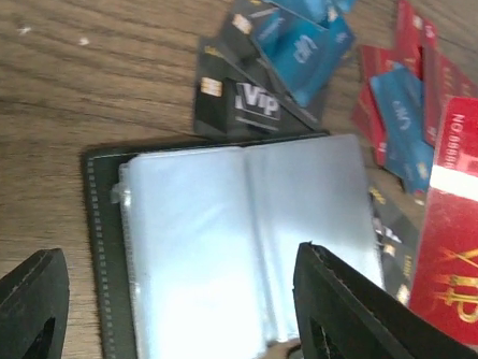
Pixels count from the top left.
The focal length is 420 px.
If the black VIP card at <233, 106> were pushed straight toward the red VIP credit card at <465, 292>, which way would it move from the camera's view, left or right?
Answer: right
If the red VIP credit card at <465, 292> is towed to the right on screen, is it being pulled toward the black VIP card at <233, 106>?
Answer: no
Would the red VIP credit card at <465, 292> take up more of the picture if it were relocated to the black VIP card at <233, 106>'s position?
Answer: no
